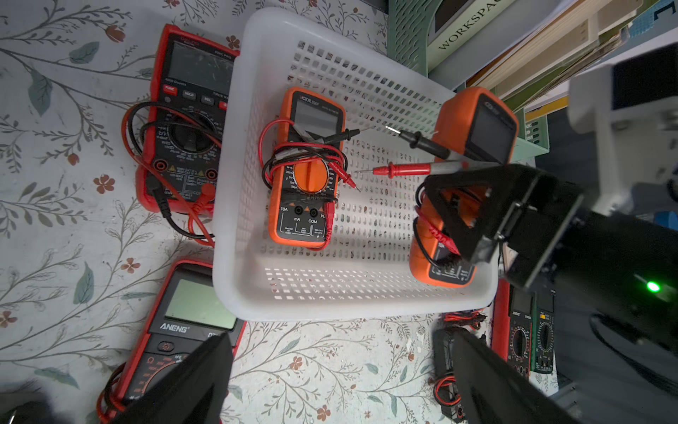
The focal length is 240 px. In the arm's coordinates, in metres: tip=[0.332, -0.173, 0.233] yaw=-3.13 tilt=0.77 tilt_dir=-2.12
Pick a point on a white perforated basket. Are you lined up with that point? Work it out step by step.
White perforated basket: pixel (354, 280)
Going straight down, the gripper lands at: (275, 298)
Offset right in the picture ≈ 0.108 m
Offset up in the picture ≈ 0.004 m
Picture right, in the arm's axes = (cos(yaw), sin(yaw)) = (cos(-3.13), sin(-3.13)) = (-1.000, -0.012)
Picture up, in the arm's axes = (-sin(yaw), cos(yaw)) = (0.012, -1.000)
Move = offset right * picture right + offset up * picture up = 0.108 * (-1.000, -0.012) + 0.004 * (0.012, -1.000) = (-0.108, -0.005) m
Target = tip + move = (0.332, -0.173) + (-0.108, -0.005) = (0.224, -0.178) m
Distance to move = sqrt((-0.108)^2 + (-0.005)^2) = 0.108 m
Lined up (within 0.02 m)? 0.108 >= 0.02, so no
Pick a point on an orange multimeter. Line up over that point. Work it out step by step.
Orange multimeter: pixel (304, 183)
Going straight down, the gripper lands at: (275, 298)
Offset right in the picture ≈ 0.041 m
Offset up in the picture ≈ 0.111 m
Picture right, in the arm's axes = (cos(yaw), sin(yaw)) = (cos(-3.13), sin(-3.13)) = (-1.000, -0.012)
Picture up, in the arm's axes = (-sin(yaw), cos(yaw)) = (0.012, -1.000)
Move = offset right * picture right + offset up * picture up = 0.041 * (-1.000, -0.012) + 0.111 * (0.012, -1.000) = (-0.040, -0.111) m
Target = tip + move = (0.332, -0.173) + (-0.040, -0.111) = (0.292, -0.284) m
Distance to move = sqrt((-0.040)^2 + (-0.111)^2) = 0.118 m
Already lined up (within 0.02 m)? 0.118 >= 0.02, so no
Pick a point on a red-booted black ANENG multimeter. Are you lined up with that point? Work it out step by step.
Red-booted black ANENG multimeter: pixel (194, 64)
Going straight down, the gripper lands at: (275, 298)
Offset right in the picture ≈ -0.078 m
Offset up in the picture ≈ 0.210 m
Picture right, in the arm's axes = (cos(yaw), sin(yaw)) = (cos(-3.13), sin(-3.13)) = (-1.000, -0.012)
Picture up, in the arm's axes = (-sin(yaw), cos(yaw)) = (0.012, -1.000)
Move = offset right * picture right + offset up * picture up = -0.078 * (-1.000, -0.012) + 0.210 * (0.012, -1.000) = (0.081, -0.209) m
Target = tip + move = (0.332, -0.173) + (0.081, -0.209) = (0.413, -0.382) m
Distance to move = sqrt(0.081^2 + (-0.209)^2) = 0.224 m
Lined up (within 0.02 m)? 0.224 >= 0.02, so no
